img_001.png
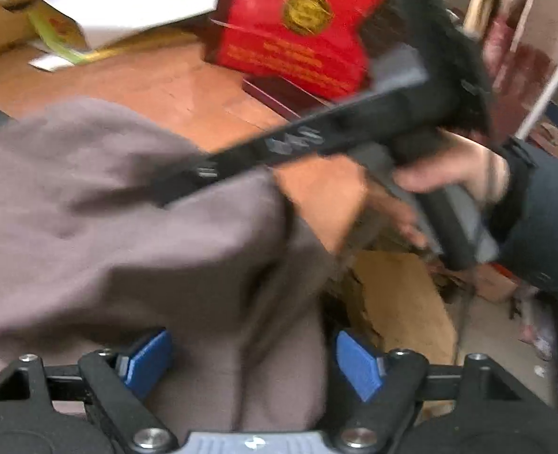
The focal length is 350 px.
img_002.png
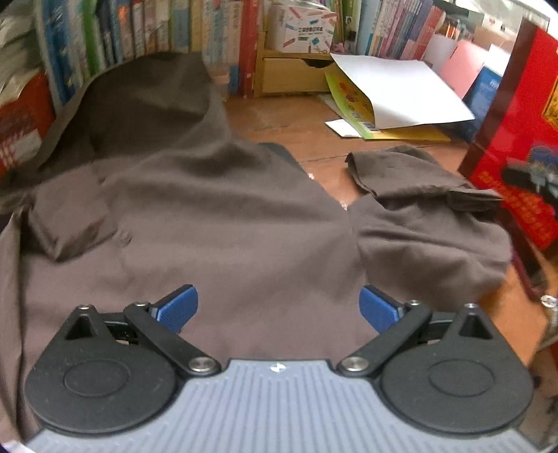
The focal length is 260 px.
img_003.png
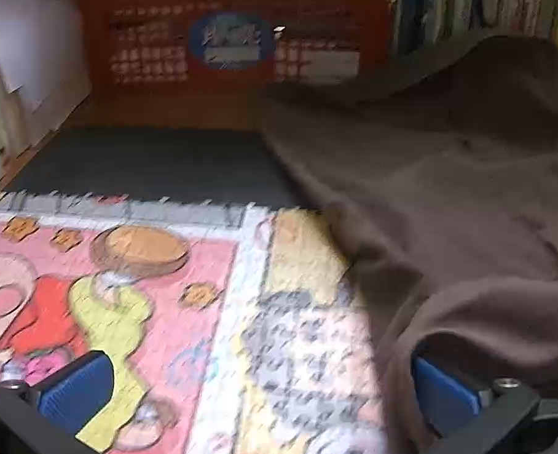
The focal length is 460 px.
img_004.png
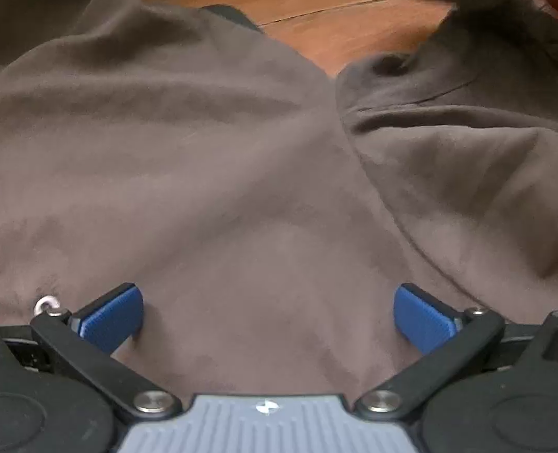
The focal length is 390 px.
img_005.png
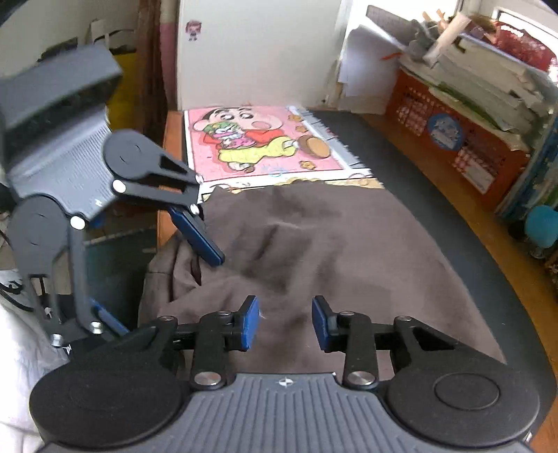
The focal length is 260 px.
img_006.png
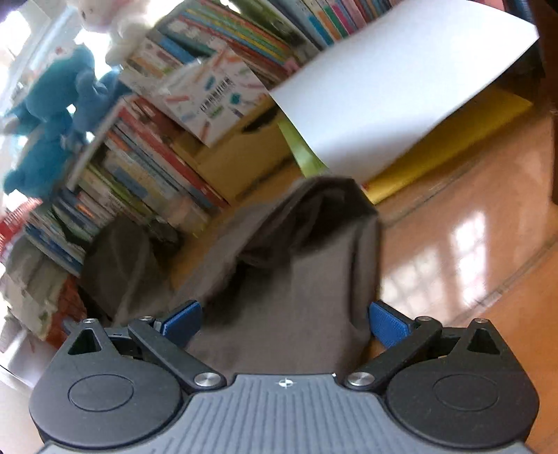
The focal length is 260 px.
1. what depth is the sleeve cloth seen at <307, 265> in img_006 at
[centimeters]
17.1 cm
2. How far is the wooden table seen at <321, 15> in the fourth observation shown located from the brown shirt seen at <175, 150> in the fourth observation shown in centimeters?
17.5 cm
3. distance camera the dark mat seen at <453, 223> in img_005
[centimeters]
33.6 cm
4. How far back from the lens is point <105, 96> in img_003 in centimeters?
53.9 cm
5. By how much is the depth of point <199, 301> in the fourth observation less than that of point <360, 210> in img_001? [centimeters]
16.3 cm
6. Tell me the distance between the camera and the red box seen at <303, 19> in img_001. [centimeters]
43.7 cm
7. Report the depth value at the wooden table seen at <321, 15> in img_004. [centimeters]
27.5 cm
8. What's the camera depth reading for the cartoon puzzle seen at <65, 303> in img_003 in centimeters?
27.0 cm
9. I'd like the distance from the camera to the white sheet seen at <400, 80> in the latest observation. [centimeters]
19.0 cm
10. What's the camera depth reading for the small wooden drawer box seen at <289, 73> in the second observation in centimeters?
42.1 cm
